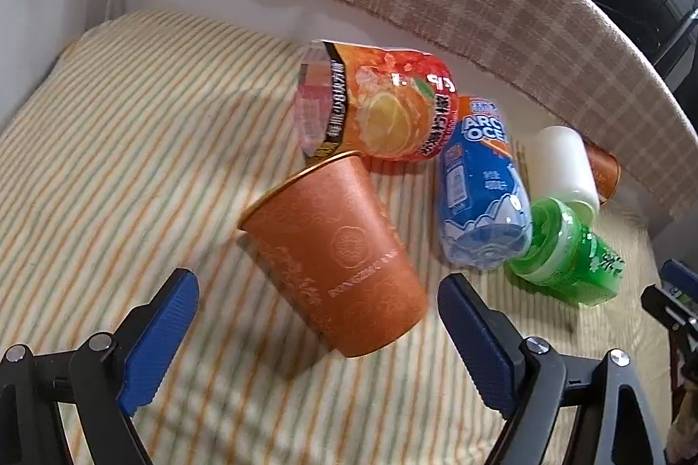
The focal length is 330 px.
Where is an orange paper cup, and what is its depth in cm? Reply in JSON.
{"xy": [323, 230], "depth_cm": 13.4}
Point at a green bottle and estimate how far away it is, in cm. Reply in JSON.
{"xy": [565, 259], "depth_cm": 17.8}
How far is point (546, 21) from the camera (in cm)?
22.2
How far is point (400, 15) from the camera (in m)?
0.262
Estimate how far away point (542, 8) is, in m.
0.215
